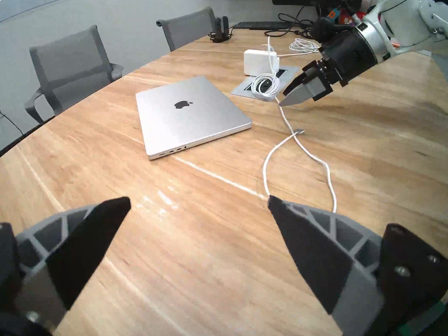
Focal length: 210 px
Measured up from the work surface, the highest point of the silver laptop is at 19 mm.
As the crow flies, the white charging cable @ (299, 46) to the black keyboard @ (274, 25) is 429 mm.
